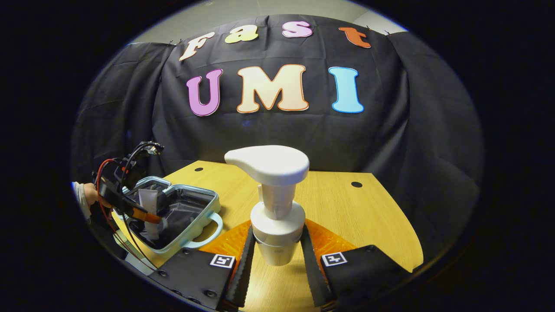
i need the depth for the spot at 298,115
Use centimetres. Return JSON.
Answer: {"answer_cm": 69.5}
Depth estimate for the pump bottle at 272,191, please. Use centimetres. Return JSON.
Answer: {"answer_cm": 8.2}
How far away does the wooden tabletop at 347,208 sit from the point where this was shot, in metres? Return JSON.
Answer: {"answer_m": 0.439}
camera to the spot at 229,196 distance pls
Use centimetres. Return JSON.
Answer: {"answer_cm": 52.8}
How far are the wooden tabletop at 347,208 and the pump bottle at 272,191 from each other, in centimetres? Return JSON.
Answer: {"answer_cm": 47.8}
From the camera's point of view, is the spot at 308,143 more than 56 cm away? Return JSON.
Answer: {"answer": true}
